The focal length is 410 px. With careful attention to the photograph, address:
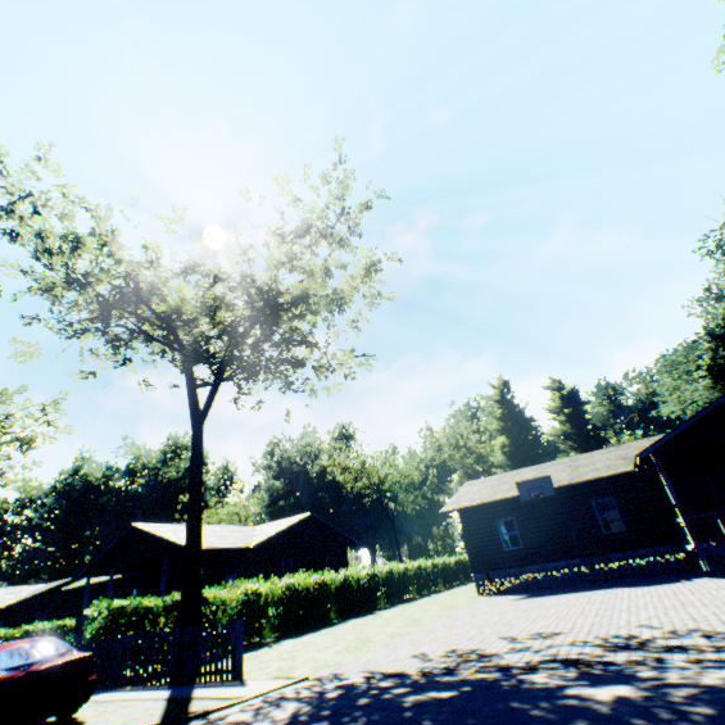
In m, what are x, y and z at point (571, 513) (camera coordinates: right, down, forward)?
(10.88, 7.89, 21.21)

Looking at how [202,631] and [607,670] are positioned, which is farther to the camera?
[202,631]

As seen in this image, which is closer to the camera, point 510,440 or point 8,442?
point 8,442

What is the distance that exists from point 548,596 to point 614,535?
5599 millimetres

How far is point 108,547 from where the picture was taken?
2573 cm

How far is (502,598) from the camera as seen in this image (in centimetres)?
1894

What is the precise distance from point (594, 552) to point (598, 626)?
1265 cm

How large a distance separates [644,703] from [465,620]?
34.7 feet

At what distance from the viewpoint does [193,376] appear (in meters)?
19.1

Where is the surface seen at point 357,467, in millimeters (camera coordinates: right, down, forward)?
(-800, 17581, 68208)

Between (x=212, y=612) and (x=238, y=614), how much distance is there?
157 cm

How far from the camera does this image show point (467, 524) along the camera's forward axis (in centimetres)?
2370

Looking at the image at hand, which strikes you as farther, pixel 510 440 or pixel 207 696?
pixel 510 440

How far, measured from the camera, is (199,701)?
26.8 feet

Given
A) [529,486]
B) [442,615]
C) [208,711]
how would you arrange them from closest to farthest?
[208,711] → [442,615] → [529,486]

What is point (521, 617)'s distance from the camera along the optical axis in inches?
496

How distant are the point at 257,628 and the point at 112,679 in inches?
263

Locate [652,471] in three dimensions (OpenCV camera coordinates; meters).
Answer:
(14.26, 5.39, 20.03)

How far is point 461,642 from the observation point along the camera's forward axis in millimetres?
10357

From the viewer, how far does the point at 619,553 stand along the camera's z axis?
771 inches

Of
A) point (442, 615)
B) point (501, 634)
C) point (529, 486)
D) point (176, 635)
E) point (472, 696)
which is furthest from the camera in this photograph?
point (529, 486)

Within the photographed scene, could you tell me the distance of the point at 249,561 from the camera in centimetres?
2656

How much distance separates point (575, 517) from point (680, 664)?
54.8 ft
